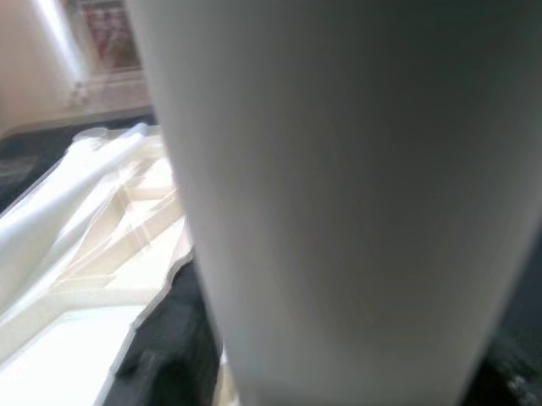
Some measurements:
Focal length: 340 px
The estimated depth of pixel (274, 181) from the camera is 5.1 cm.
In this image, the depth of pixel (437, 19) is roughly 4.2 cm.
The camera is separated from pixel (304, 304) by 6.0 cm.
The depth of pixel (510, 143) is 4.8 cm.
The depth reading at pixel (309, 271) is 5.5 cm.
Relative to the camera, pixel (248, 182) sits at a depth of 5.2 cm.
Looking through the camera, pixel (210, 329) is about 6.6 cm away.
